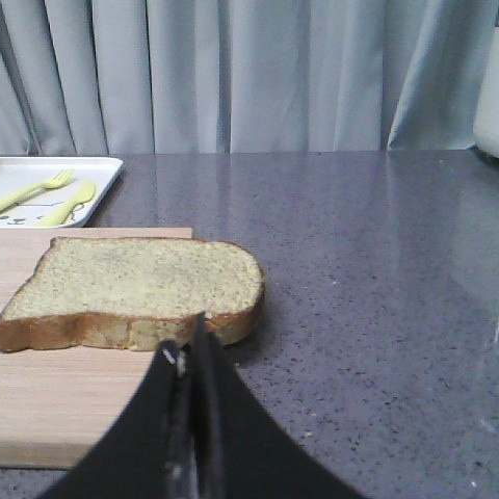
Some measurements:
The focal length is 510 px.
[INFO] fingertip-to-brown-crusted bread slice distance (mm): 173
